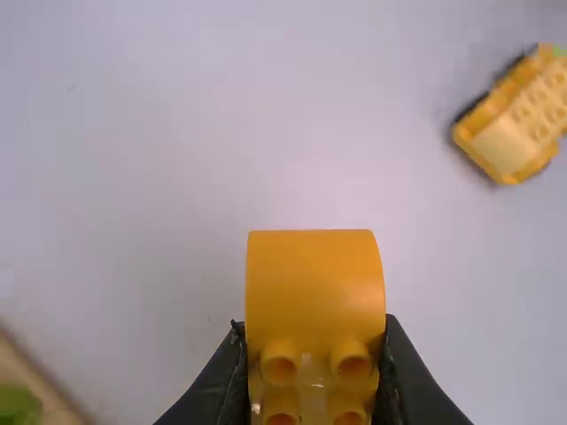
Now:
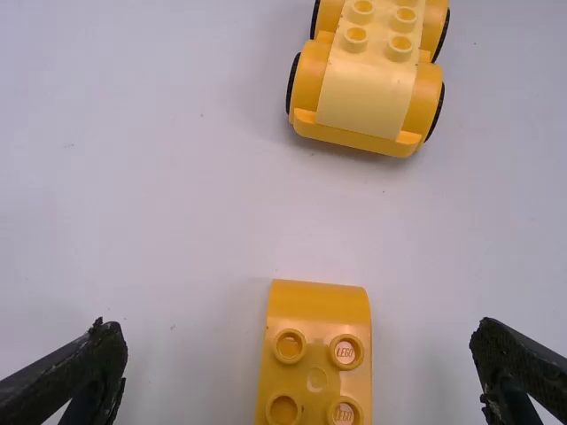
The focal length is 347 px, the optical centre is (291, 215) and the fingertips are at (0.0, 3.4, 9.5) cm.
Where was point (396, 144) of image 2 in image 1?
[500, 178]
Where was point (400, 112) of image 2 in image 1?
[517, 165]
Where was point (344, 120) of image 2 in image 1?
[484, 150]
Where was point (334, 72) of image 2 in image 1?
[498, 124]
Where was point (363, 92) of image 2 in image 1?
[504, 144]
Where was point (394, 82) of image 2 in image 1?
[525, 149]
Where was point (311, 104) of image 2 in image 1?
[473, 131]
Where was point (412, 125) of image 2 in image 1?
[517, 174]
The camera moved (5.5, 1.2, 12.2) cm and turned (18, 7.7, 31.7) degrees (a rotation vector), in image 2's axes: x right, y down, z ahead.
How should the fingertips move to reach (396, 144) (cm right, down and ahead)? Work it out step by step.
Match in image 1: (500, 178)
Lens distortion: small
Without the rotation = (500, 178) rotated by (-18, -7.7, -31.7) degrees = (421, 197)
Shift in y = 197 − 144 = 53 px
Pixels from centre = 197 − 215 = -18 px
Depth = (focal length × move down − pixels from centre × move ahead) / shift = (347 × 1.2 − (-18) × 12.2) / 53 = (416.4 − (-219.6)) / 53 = 636 / 53 = 12.0 cm
Right of the camera = (x − centre x) × depth / focal length = (396 − 291) × 12.0 / 347 = 3.6 cm
Down from the camera = (y − centre y) × depth / focal length = (144 − 215) × 12.0 / 347 = -2.5 cm
Offset = (right, down, depth) − fingertips = (3.6, -2.5, 12.0) − (0.0, 3.4, 9.5) = (3.6, -5.9, 2.5) cm
Is that point where the fingertips would close? no
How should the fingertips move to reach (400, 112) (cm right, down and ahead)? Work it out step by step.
Match in image 1: (517, 165)
Lens distortion: small
Without the rotation = (517, 165) rotated by (-18, -7.7, -31.7) degrees = (425, 181)
Shift in y = 181 − 112 = 69 px
Pixels from centre = 181 − 215 = -34 px
Depth = (focal length × move down − pixels from centre × move ahead) / shift = (347 × 1.2 − (-34) × 12.2) / 69 = (416.4 − (-414.8)) / 69 = 831.2 / 69 = 12.0 cm
Right of the camera = (x − centre x) × depth / focal length = (400 − 291) × 12.0 / 347 = 3.8 cm
Down from the camera = (y − centre y) × depth / focal length = (112 − 215) × 12.0 / 347 = -3.6 cm
Offset = (right, down, depth) − fingertips = (3.8, -3.6, 12.0) − (0.0, 3.4, 9.5) = (3.8, -7.0, 2.5) cm
Is that point where the fingertips would close? no
